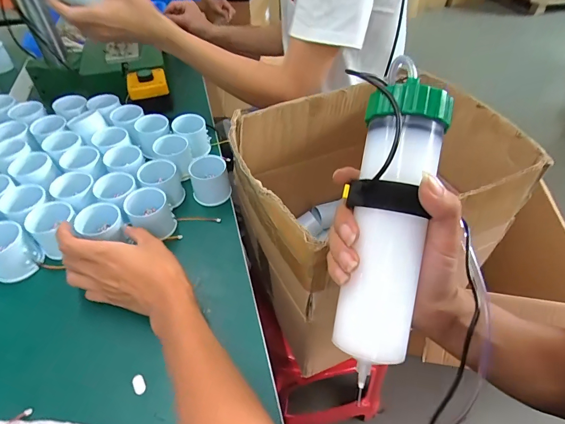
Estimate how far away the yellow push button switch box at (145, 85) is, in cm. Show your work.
Edges: (126, 87), (166, 81)
Actual size: about 7.6 cm
Apparent size = sqrt((166 - 126)^2 + (87 - 81)^2) = 40 px
Focal length: about 340 px
Depth = focal length * actual size / apparent size = 340 * 7.6 / 40 = 64.6 cm
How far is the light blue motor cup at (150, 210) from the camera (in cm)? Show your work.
Edges: (138, 188), (162, 240)
Actual size: about 7.3 cm
Apparent size = sqrt((162 - 138)^2 + (240 - 188)^2) = 57 px
Depth = focal length * actual size / apparent size = 340 * 7.3 / 57 = 43.5 cm
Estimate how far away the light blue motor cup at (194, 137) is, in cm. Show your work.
Edges: (184, 113), (198, 157)
Actual size: about 7.4 cm
Apparent size = sqrt((198 - 184)^2 + (157 - 113)^2) = 46 px
Depth = focal length * actual size / apparent size = 340 * 7.4 / 46 = 54.7 cm
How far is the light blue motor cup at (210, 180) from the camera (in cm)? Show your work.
Edges: (204, 155), (215, 206)
Actual size: about 7.5 cm
Apparent size = sqrt((215 - 204)^2 + (206 - 155)^2) = 52 px
Depth = focal length * actual size / apparent size = 340 * 7.5 / 52 = 49.0 cm
